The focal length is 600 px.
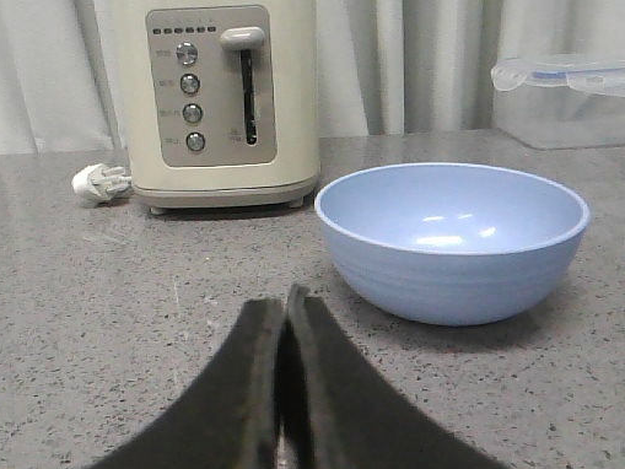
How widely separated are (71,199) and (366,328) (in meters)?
0.324

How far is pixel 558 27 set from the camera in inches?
27.40

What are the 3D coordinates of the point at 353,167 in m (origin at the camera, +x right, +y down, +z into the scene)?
(0.039, -0.064, 0.576)

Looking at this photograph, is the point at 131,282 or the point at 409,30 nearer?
the point at 131,282

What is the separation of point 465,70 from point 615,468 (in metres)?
0.554

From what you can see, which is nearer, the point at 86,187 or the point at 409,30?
the point at 86,187

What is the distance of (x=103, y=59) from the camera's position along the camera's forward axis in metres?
0.640

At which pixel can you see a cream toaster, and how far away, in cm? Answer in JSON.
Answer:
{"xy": [214, 79], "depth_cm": 40.8}

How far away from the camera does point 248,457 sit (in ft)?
0.224

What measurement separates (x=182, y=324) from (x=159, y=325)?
0.040 ft

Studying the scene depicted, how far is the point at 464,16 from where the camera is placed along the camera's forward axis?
2.202 feet

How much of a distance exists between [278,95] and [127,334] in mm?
199

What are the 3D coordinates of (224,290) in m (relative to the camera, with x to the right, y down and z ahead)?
(-0.052, 0.033, 0.353)

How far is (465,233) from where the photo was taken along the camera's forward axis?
370mm

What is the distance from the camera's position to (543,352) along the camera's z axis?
0.946 ft

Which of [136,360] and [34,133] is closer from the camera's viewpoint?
[136,360]

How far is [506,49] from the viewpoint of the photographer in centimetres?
69.3

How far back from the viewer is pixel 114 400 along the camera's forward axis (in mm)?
262
